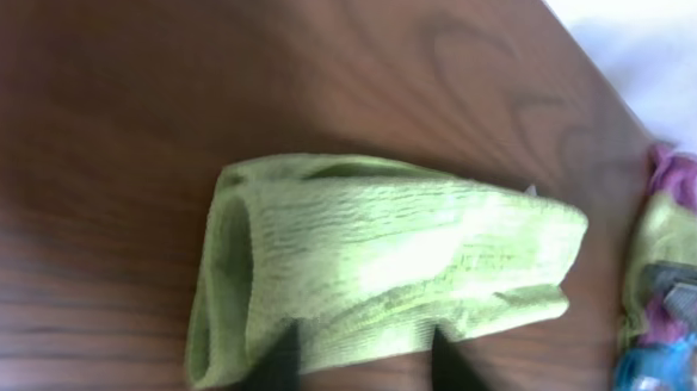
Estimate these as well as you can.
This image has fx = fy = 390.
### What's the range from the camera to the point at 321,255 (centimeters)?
16 centimeters.

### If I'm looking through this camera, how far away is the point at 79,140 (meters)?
0.13 meters.

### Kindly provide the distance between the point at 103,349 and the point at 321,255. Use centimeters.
9 centimeters.

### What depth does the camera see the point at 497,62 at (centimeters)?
29 centimeters.

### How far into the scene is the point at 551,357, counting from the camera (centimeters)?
39 centimeters.

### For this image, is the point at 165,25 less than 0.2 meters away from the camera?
Yes.

